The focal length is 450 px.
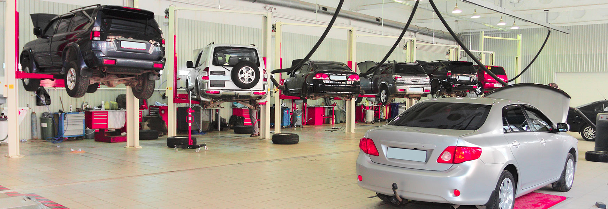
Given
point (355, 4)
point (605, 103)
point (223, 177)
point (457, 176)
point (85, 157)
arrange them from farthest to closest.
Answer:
point (355, 4) → point (605, 103) → point (85, 157) → point (223, 177) → point (457, 176)

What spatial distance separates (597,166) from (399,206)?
5255 mm

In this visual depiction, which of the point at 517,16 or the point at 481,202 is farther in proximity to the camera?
the point at 517,16

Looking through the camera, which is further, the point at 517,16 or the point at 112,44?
the point at 517,16

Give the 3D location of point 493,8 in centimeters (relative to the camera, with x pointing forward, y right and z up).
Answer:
(1446, 609, 310)

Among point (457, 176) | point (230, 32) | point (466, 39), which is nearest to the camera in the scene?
point (457, 176)

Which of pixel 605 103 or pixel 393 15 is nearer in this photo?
pixel 605 103

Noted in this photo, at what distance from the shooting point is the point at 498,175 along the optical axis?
13.2 feet

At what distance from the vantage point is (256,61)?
10523 mm

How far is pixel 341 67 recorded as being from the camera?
12.7 metres

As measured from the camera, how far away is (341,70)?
12406mm

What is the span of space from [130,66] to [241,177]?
2717 millimetres

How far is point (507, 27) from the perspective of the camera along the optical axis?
80.6ft

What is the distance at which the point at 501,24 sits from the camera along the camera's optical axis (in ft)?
66.7

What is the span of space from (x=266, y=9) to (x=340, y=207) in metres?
13.0

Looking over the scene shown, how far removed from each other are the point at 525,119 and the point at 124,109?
34.6 ft

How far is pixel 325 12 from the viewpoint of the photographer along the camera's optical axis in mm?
18406

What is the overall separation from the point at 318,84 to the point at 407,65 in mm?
3587

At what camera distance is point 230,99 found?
1014 cm

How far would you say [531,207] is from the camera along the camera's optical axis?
4820mm

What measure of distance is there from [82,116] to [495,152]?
1081cm

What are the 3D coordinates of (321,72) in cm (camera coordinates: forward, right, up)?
(1202, 46, 86)

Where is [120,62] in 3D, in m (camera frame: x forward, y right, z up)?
(7.26, -2.97, 0.68)
